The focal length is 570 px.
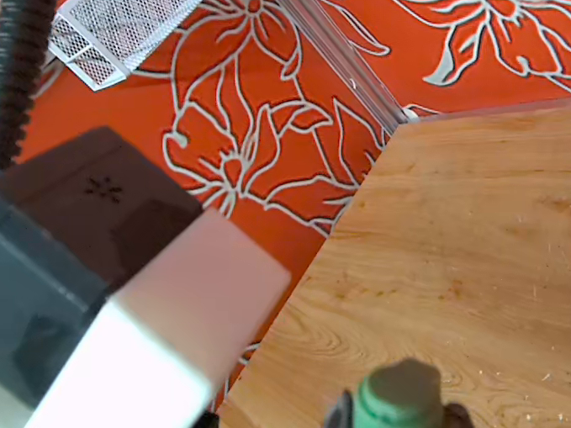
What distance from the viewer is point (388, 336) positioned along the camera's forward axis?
61.7cm

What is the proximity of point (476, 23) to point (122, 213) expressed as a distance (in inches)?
25.72

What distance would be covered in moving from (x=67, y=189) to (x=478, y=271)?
0.529 metres

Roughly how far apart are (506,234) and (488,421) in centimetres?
18.2

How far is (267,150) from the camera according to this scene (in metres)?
0.849

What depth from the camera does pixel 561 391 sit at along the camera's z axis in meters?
0.427

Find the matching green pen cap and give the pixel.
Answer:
(396,400)

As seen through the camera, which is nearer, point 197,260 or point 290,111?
point 197,260

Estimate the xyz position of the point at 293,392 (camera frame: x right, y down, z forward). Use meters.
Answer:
(0.018, 0.182, 0.686)

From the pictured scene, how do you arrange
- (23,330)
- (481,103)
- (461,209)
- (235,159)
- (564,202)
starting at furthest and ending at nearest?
(235,159) → (481,103) → (461,209) → (564,202) → (23,330)

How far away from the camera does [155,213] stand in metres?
0.106

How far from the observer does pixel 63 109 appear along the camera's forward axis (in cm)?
72.8

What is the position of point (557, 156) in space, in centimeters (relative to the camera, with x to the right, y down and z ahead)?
(29.8, -5.6, 57.5)

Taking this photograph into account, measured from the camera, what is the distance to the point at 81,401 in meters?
0.098

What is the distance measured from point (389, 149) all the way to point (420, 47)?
0.553 ft

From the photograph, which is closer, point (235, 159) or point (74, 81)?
point (74, 81)

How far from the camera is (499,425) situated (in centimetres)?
45.5

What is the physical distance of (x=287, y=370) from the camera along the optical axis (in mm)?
720
